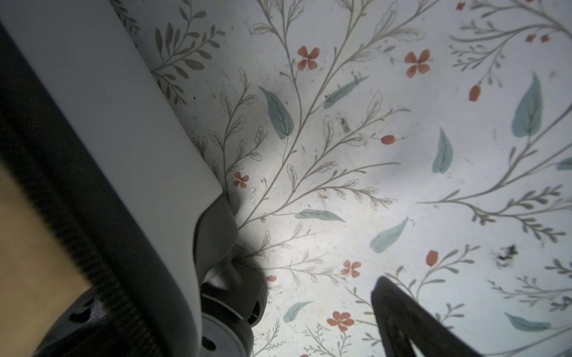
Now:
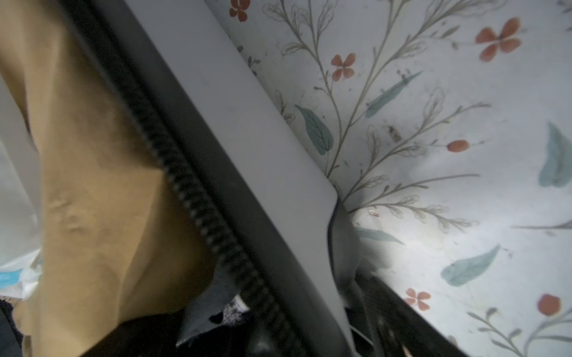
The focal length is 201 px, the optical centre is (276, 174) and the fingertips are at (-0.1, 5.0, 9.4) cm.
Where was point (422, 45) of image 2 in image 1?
[370, 54]
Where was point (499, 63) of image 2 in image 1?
[417, 80]
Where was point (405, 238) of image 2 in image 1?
[346, 216]
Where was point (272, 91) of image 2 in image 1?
[235, 68]
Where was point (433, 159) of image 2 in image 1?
[371, 149]
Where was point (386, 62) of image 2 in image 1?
[344, 62]
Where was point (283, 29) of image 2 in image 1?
[254, 7]
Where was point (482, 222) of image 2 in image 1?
[399, 200]
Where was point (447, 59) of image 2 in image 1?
[386, 70]
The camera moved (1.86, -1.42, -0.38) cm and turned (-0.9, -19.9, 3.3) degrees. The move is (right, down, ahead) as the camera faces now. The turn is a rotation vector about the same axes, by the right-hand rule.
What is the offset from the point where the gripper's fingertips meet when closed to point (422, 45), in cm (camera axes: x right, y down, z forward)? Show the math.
In image 1: (370, 54)
Lens distortion: small
With the camera's turn undone = (370, 54) rotated by (0.9, 19.9, -3.3) degrees = (468, 7)
Disparity in x = 468 - 422 = 46 px
Pixels from centre = 468 - 276 = 192 px
Depth = (focal length · move right - pixels from centre · move ahead) / disparity = (201 · 1.86 - 192 · (-0.38)) / 46 = (373.86 - (-72.96)) / 46 = 446.82 / 46 = 9.7 cm
Right of the camera ≈ 7.1 cm
Down from the camera ≈ -5.9 cm
Offset = (right, down, depth) - fingertips = (7.1, -5.9, 9.7) - (-0.1, 5.0, 9.4) = (7.2, -10.9, 0.3) cm
Would the fingertips close on that exact spot? no
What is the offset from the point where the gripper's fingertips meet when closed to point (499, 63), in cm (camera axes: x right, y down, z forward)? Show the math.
In image 1: (417, 80)
Lens distortion: small
With the camera's turn undone = (417, 80) rotated by (0.9, 19.9, -3.3) degrees = (555, 22)
Disparity in x = 555 - 499 = 56 px
Pixels from centre = 555 - 276 = 279 px
Depth = (focal length · move right - pixels from centre · move ahead) / disparity = (201 · 1.86 - 279 · (-0.38)) / 56 = (373.86 - (-106.02)) / 56 = 479.88 / 56 = 8.6 cm
Right of the camera ≈ 9.6 cm
Down from the camera ≈ -4.4 cm
Offset = (right, down, depth) - fingertips = (9.6, -4.4, 8.6) - (-0.1, 5.0, 9.4) = (9.7, -9.4, -0.8) cm
Would the fingertips close on that exact spot? no
